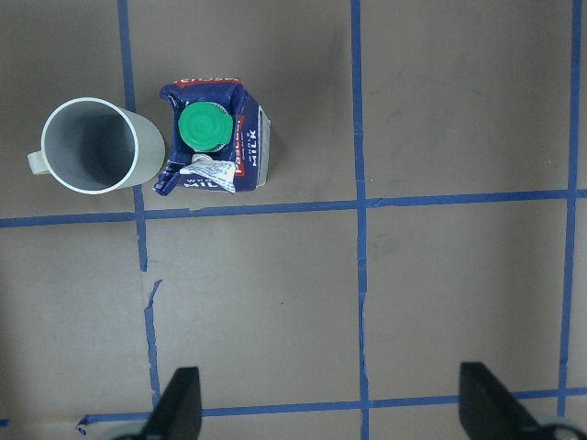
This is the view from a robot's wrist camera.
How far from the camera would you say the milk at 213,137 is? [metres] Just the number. 0.271
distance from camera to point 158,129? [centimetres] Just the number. 45.3
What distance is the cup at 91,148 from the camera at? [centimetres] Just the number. 44.5
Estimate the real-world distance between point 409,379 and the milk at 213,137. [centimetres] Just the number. 38.3
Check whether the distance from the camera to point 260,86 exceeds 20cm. yes
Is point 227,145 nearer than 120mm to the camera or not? no
